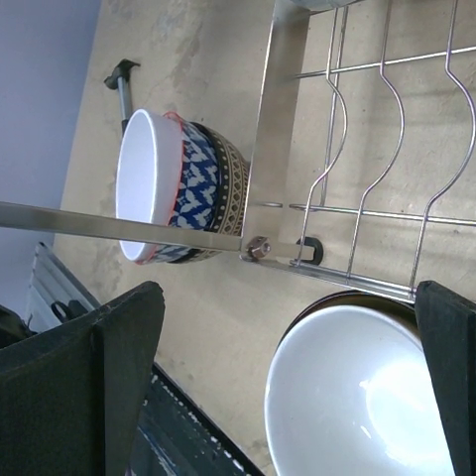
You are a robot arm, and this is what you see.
Tell me whether the bowl at pixel (351, 406) is left or right of the end effector.
A. left
B. right
Answer:
B. right
